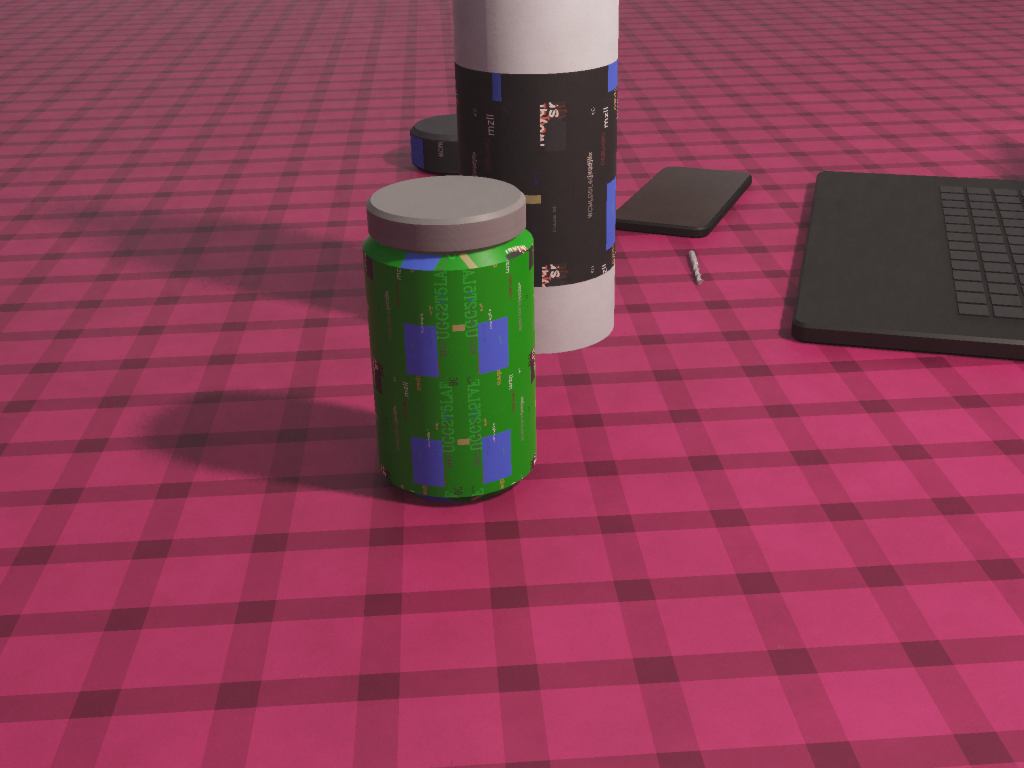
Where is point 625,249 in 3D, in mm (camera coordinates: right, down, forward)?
(78, -93, 842)

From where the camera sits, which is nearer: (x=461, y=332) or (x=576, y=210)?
(x=461, y=332)

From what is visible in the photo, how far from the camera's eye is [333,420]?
614 millimetres

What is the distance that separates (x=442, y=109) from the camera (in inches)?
49.24

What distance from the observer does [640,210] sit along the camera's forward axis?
2.935 feet

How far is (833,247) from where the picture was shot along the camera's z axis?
799 millimetres

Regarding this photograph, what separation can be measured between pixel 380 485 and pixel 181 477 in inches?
3.70

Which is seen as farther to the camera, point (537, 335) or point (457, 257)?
point (537, 335)

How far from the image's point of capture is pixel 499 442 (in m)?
0.526

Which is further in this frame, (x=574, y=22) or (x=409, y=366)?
(x=574, y=22)

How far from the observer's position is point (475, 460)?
524mm

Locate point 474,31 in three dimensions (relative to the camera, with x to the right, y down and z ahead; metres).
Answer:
(-0.019, -0.180, 0.621)

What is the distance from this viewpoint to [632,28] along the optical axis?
5.524ft

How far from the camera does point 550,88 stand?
621mm

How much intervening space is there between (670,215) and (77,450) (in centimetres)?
46.4

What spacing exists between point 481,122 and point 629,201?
29.6cm

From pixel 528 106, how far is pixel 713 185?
1.174ft
